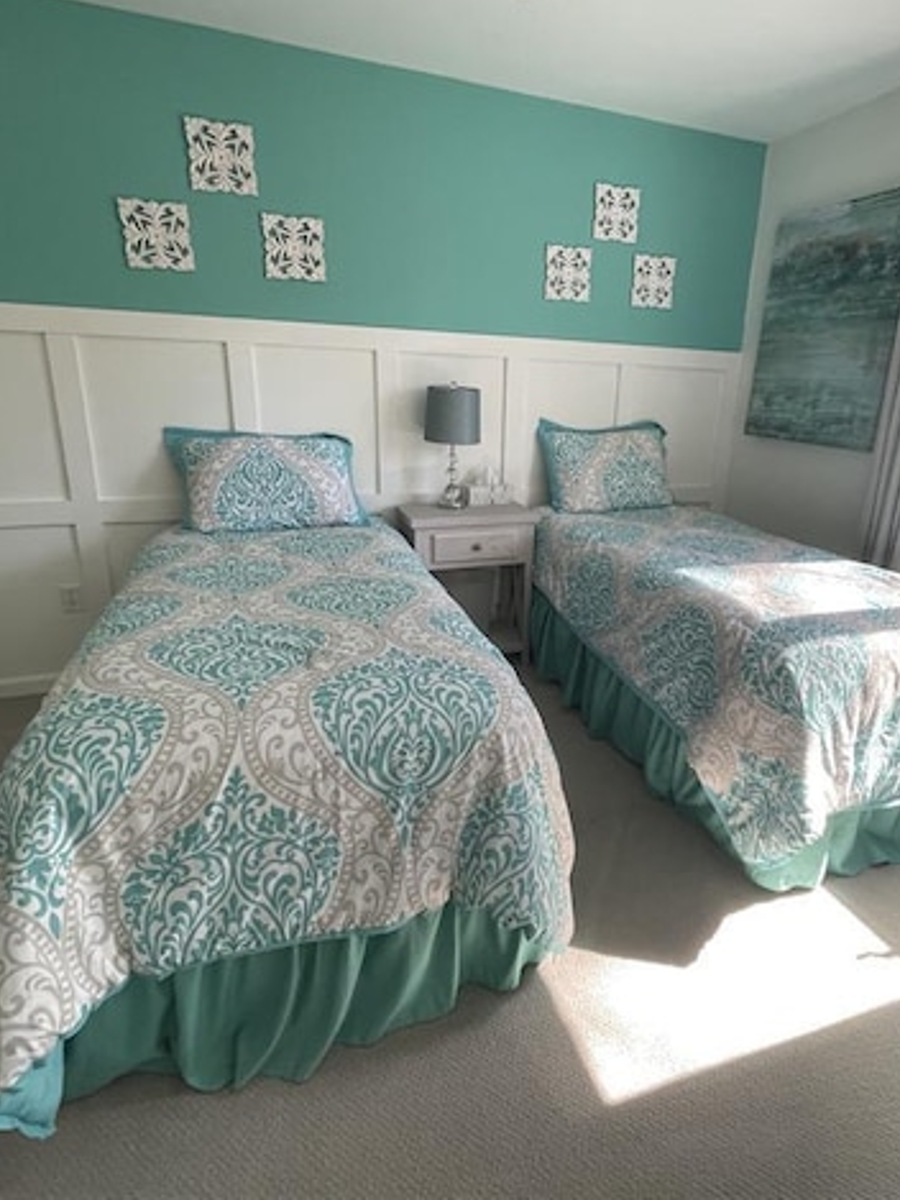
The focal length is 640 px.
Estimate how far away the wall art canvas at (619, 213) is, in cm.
294.3
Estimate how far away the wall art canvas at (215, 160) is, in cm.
235.7
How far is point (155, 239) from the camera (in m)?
2.352
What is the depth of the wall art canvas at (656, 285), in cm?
310.4
